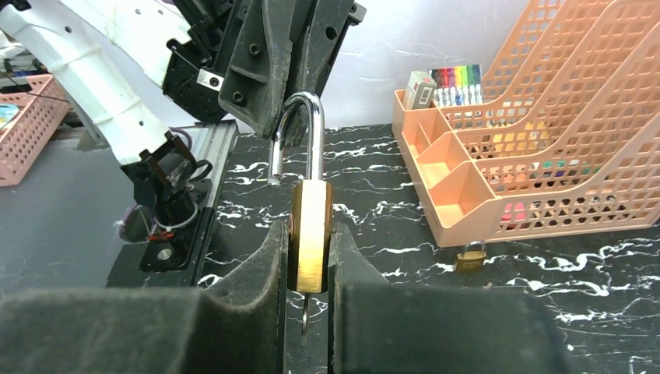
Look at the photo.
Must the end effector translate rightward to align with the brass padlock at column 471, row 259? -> yes
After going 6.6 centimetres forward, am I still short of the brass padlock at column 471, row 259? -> yes
